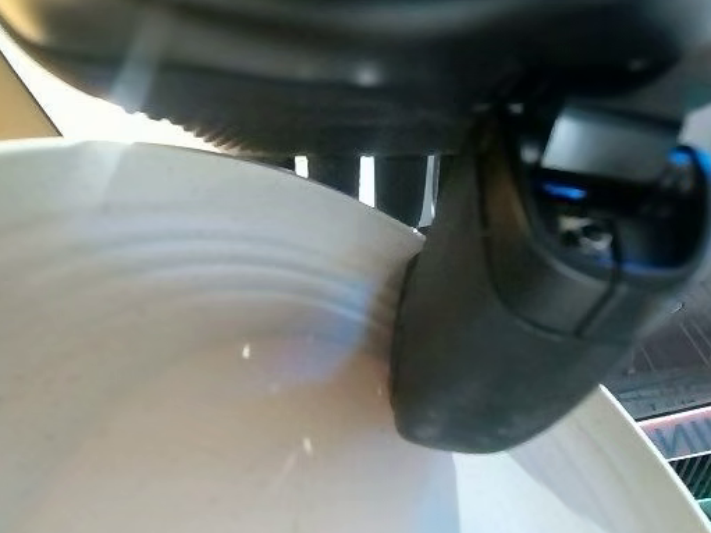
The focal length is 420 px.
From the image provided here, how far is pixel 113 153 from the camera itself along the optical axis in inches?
3.09

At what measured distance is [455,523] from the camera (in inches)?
4.58

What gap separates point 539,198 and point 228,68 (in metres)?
0.053

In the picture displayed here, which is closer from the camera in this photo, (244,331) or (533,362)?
(533,362)

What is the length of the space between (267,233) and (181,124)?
0.024 meters

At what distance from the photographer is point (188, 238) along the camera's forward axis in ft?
0.296

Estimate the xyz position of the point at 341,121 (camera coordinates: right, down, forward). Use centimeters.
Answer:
(-0.2, -2.4, 7.3)

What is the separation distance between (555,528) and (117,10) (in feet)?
0.482

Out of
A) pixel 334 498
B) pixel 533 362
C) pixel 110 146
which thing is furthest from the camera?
pixel 334 498

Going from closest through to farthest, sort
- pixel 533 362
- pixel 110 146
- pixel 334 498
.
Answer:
1. pixel 533 362
2. pixel 110 146
3. pixel 334 498

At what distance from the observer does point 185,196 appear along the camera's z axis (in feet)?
0.286

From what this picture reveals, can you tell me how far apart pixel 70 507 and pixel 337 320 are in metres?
0.083

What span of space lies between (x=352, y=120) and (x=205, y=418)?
0.081m

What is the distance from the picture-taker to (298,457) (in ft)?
0.356

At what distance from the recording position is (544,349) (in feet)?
0.174

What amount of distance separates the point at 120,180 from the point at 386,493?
0.096 m

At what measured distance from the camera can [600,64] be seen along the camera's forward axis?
0.050m

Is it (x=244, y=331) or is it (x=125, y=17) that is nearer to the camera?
(x=125, y=17)

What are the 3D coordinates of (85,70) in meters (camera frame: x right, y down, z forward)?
(-0.044, -0.032, 0.073)

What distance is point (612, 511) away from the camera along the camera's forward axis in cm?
9.8

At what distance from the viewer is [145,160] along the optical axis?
0.081 m

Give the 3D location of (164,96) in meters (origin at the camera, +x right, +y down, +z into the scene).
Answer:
(-0.032, -0.028, 0.074)
